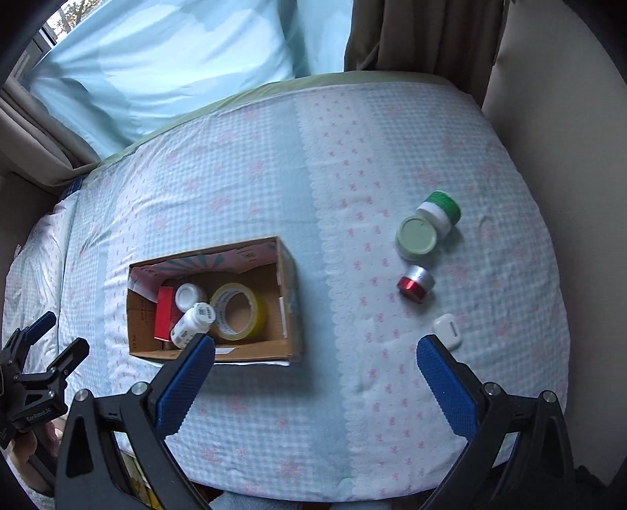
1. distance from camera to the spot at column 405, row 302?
38.1 cm.
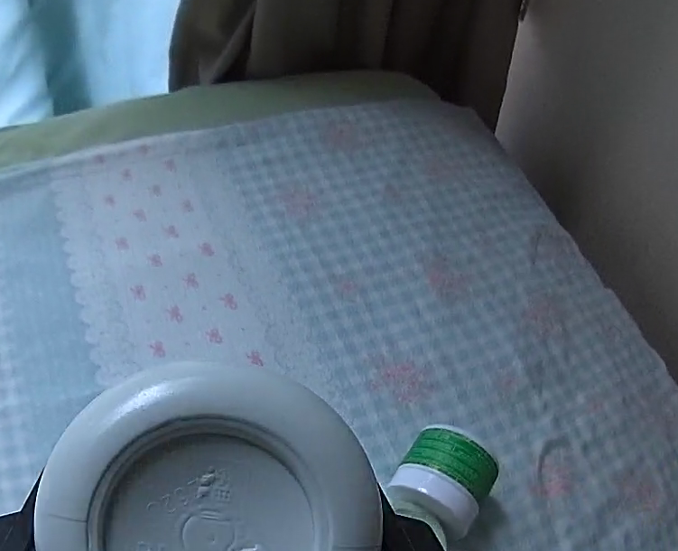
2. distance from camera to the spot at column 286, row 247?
52.2 cm.
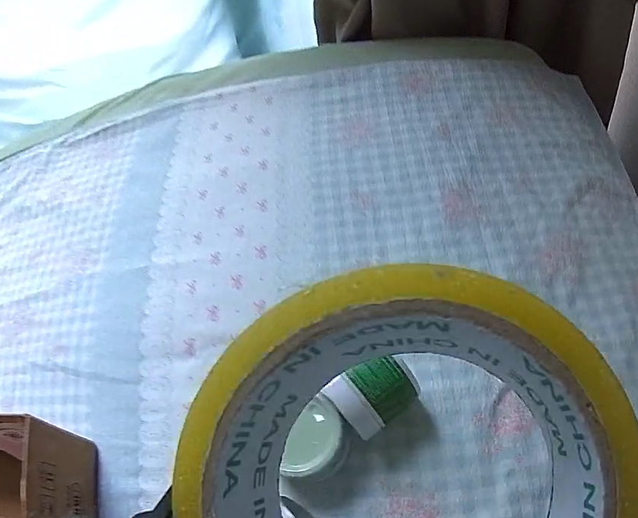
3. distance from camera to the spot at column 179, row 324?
44.3 cm.
